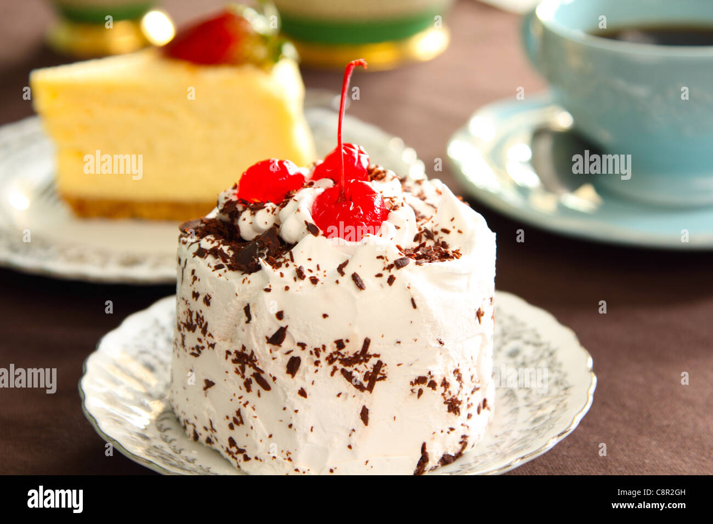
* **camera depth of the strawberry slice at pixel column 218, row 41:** 52.3 centimeters.
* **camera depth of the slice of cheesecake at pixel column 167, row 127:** 52.7 centimeters.
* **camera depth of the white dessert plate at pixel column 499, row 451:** 35.8 centimeters.
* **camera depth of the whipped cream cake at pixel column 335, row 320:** 34.1 centimeters.
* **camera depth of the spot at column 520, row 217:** 46.9 centimeters.
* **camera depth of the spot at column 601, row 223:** 46.1 centimeters.
